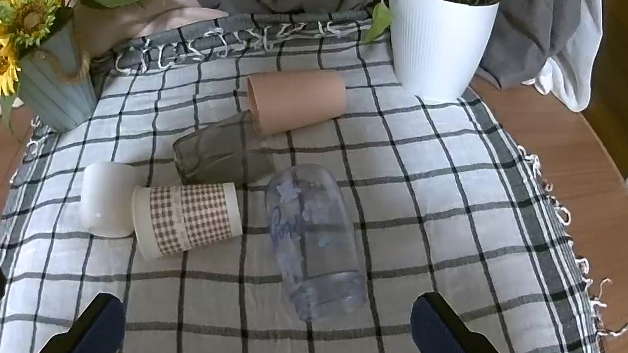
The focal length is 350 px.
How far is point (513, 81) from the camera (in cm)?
41.2
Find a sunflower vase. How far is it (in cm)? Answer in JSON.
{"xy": [56, 86], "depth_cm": 42.2}
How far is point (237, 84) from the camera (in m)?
0.489
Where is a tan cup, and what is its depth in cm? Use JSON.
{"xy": [285, 101], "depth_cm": 37.2}
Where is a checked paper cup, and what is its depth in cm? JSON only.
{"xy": [174, 218], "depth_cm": 29.8}
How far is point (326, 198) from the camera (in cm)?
27.9
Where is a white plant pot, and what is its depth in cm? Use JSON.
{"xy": [439, 39], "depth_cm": 33.9}
